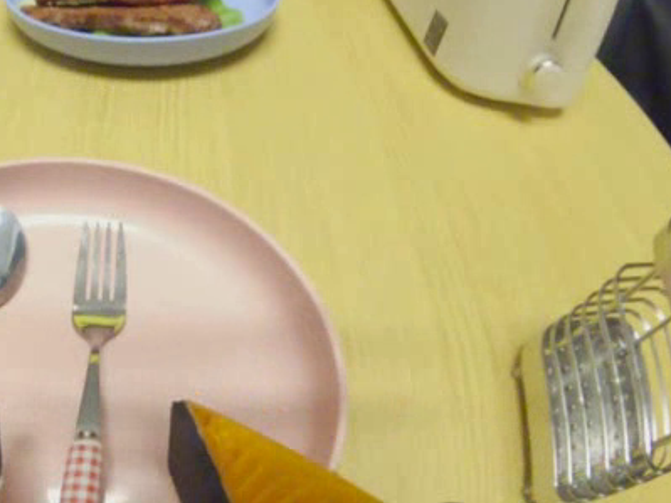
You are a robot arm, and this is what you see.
### Tell me if the fork near (88, 402) is nearer to the camera than 3 inches. Return a boolean.
false

### Let me know the depth of the pink plate near (241, 320). Use a full sentence.
Along the camera's viewing axis, the pink plate near (241, 320) is 8.0 inches out.

### How far is the pink plate near (241, 320) located from point (306, 359)? Use a full sentence.
The distance of the pink plate near (241, 320) from point (306, 359) is about 1.3 inches.

### Camera distance of point (229, 120)? Use a full sentence.
The estimated depth of point (229, 120) from the camera is 11.3 inches.

### Estimate, in the real 3D scene, the distance from the fork near (88, 402) to point (49, 352). Use a full sentence.
Point (49, 352) lies at a distance from the fork near (88, 402) of about 1.1 inches.

### Tell me which of point (488, 335) and point (288, 407) is more distant from the lens. Use a full sentence.
Of point (488, 335) and point (288, 407), the more distant from the viewpoint is point (488, 335).

### Between point (488, 335) and point (311, 137), what's the distance? Use a full sentence.
Between point (488, 335) and point (311, 137), the distance is 6.1 inches.

